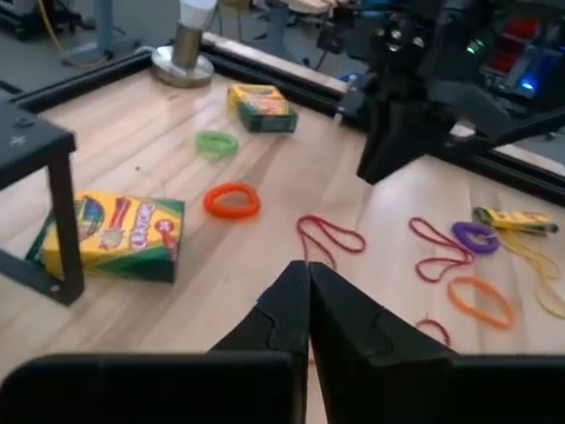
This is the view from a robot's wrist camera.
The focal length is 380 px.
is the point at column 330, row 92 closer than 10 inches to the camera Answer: no
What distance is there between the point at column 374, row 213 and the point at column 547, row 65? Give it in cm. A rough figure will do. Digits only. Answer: 382
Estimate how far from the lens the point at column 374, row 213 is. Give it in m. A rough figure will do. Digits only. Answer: 0.45
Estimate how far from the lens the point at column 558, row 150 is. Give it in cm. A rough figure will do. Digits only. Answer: 316
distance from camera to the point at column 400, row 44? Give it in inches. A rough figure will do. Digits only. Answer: 12
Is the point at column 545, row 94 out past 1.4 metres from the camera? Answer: yes
